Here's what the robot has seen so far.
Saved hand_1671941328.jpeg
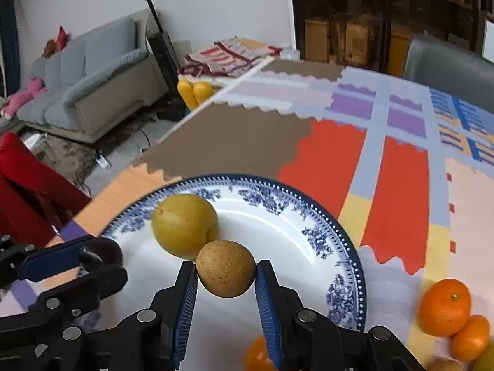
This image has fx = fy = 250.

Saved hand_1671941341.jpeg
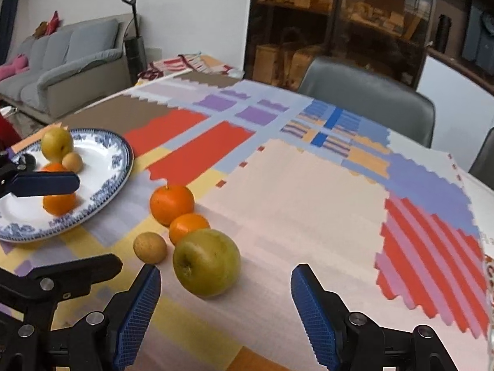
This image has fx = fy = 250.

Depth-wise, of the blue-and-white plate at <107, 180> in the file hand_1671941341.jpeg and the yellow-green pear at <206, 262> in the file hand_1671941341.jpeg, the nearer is the yellow-green pear.
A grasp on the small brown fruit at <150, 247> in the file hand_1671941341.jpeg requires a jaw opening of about one inch.
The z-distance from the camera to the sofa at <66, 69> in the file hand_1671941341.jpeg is fifty-three inches.
